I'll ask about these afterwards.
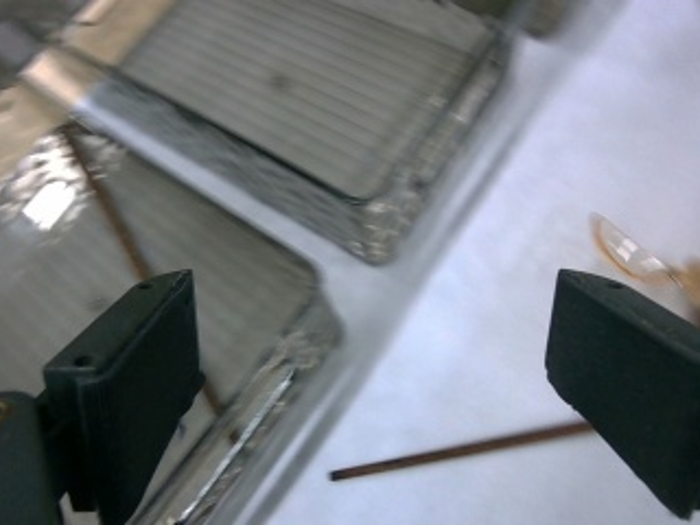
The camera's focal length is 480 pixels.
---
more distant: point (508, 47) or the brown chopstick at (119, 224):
the brown chopstick at (119, 224)
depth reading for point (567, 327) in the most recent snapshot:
9.2 centimetres
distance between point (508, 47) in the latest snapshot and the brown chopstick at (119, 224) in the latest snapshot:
24.1 centimetres
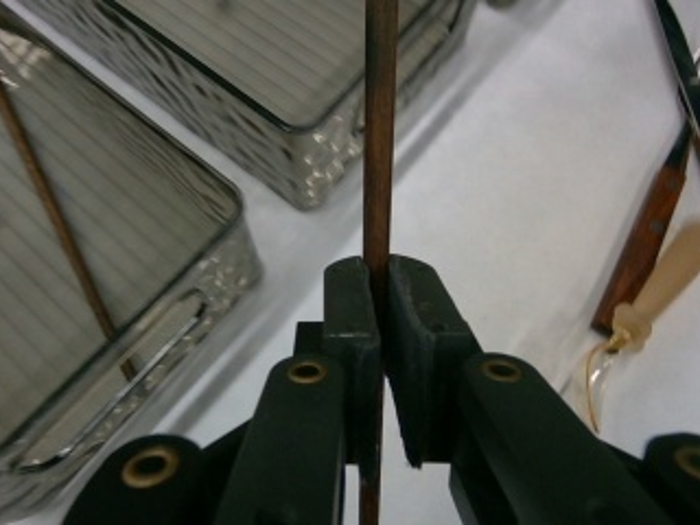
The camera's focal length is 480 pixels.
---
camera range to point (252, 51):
27.3 centimetres
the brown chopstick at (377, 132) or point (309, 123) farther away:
point (309, 123)
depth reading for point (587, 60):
28.1 centimetres
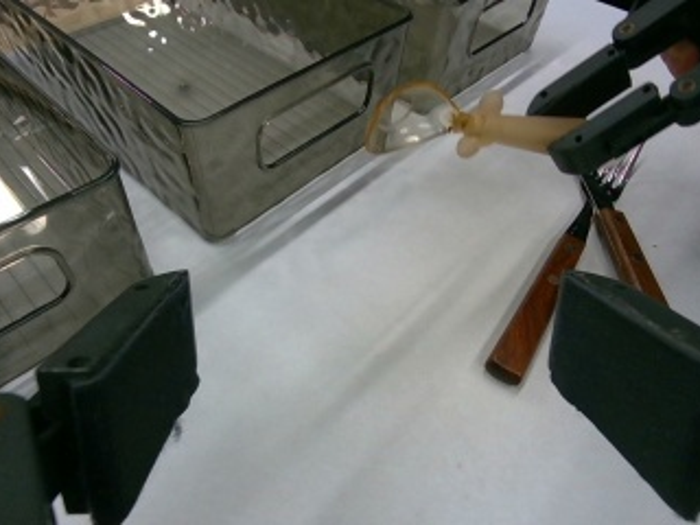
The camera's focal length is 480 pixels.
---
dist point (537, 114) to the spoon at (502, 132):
2.3 centimetres
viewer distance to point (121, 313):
7.8 centimetres
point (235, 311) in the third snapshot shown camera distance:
22.5 centimetres
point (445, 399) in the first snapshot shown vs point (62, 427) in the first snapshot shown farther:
point (445, 399) in the first snapshot shown
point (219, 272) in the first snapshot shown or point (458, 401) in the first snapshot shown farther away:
point (219, 272) in the first snapshot shown
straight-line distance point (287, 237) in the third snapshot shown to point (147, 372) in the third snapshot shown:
18.3 centimetres
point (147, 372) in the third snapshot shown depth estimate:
7.6 centimetres
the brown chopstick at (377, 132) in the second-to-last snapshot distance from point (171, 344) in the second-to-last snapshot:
14.4 centimetres
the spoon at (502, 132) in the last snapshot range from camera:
18.7 centimetres
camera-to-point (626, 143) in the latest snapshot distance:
18.3 centimetres
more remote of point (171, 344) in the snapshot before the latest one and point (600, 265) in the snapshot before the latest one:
point (600, 265) in the snapshot before the latest one
